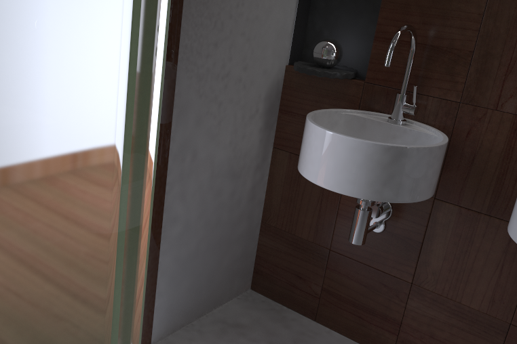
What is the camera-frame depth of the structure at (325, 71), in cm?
212.1
